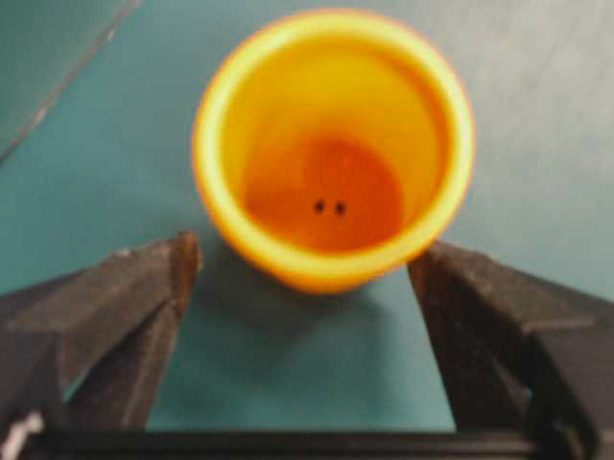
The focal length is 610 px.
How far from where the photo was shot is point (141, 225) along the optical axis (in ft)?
0.62

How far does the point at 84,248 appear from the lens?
0.19 m

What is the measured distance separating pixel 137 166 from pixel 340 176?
6.6 centimetres

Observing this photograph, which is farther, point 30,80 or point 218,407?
point 30,80

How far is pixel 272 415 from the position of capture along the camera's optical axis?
6.80 inches

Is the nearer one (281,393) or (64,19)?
(281,393)

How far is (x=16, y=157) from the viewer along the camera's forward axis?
7.67 inches

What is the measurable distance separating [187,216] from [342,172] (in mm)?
51

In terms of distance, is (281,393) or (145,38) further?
(145,38)

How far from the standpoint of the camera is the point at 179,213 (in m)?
0.19

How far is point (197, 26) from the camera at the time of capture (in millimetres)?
205

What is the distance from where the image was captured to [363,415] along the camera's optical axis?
172 millimetres

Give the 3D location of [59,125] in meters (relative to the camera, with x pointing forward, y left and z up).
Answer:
(0.197, 0.076, 0.033)

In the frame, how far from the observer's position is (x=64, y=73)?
202 millimetres

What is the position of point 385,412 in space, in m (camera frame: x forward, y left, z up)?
(0.172, -0.025, -0.053)

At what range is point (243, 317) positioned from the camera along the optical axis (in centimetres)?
17.9

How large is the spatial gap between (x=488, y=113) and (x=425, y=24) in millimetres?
37

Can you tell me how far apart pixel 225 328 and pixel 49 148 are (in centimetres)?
8.2

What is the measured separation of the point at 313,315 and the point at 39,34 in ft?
0.44

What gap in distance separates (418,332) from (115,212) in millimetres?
99

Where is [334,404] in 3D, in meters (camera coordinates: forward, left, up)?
(0.173, -0.011, -0.051)
